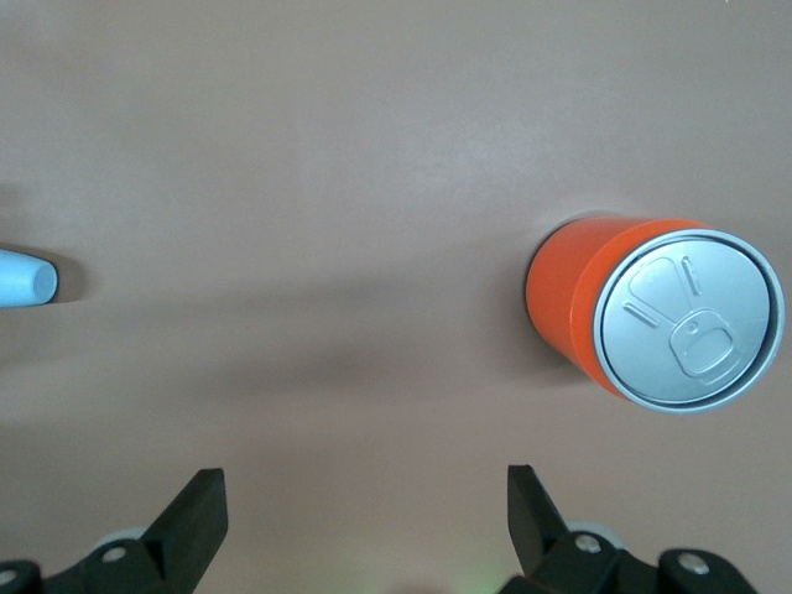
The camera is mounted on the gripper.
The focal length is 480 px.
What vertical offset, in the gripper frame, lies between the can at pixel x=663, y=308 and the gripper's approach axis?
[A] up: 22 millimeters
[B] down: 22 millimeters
A
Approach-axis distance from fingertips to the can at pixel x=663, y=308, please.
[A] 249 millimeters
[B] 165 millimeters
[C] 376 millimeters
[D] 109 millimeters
A
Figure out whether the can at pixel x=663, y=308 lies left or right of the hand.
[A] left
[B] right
B
